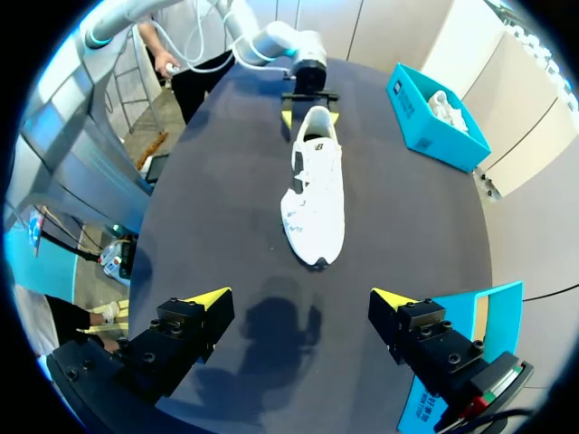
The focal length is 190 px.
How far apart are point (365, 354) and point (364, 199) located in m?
0.32

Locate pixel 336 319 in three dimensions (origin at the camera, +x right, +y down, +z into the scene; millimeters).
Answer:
(63, 173, 304)

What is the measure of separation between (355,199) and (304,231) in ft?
0.52

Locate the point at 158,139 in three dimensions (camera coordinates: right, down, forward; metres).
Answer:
(-1.367, -0.793, 1.313)

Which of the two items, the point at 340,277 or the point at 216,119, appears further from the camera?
the point at 216,119

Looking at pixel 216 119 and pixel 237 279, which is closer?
pixel 237 279

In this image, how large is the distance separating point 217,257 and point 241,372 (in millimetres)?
223

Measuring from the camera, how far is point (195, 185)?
0.37 m

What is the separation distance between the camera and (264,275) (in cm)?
32.1

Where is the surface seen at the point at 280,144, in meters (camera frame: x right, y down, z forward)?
(-0.049, -0.185, 0.421)

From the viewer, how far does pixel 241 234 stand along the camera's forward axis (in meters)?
0.34

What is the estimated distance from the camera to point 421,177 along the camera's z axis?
0.43 m

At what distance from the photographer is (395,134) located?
0.48 m

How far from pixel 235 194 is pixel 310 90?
29.9cm

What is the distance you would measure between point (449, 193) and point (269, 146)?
514mm

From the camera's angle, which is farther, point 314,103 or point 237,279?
point 314,103

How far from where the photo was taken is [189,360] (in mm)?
50

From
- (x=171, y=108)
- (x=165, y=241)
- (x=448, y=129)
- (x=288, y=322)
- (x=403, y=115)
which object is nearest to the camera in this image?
(x=288, y=322)

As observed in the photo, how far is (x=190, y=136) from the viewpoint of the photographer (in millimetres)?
415

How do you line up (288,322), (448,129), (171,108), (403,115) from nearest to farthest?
(288,322), (448,129), (403,115), (171,108)

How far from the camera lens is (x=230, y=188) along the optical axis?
1.219ft

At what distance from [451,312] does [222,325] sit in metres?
0.48

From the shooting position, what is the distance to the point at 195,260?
12.43 inches
